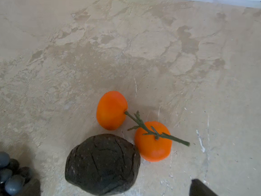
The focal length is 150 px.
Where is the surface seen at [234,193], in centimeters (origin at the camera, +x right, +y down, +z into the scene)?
(11.6, 10.2, 18.2)

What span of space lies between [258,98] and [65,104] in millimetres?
260

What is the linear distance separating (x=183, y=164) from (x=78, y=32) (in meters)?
0.238

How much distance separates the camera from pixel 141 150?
168mm

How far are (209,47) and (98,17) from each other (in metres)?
0.181

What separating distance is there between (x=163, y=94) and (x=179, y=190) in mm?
111

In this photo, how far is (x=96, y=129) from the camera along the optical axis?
197mm

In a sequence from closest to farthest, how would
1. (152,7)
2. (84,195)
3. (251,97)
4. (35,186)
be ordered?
(35,186) < (84,195) < (251,97) < (152,7)

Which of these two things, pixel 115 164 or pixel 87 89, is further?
pixel 87 89

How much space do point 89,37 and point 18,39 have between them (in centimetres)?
12.3

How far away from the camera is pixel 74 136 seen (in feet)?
0.633

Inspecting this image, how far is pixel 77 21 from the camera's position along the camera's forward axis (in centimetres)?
25.2

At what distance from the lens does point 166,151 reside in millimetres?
169

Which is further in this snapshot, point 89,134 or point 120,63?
point 120,63

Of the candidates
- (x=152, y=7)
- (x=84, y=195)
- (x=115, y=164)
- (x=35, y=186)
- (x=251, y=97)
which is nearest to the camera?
(x=35, y=186)

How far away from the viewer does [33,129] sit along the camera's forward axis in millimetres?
193

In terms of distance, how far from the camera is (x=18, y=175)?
14.8 cm

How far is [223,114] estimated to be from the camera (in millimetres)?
210

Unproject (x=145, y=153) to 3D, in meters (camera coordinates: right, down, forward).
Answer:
(0.015, 0.057, 0.167)

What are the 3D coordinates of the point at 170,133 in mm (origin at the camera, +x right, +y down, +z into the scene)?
(50, 43, 200)

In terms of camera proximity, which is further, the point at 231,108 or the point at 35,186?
the point at 231,108

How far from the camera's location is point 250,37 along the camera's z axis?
0.249 metres

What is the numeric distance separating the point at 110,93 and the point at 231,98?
0.163 m
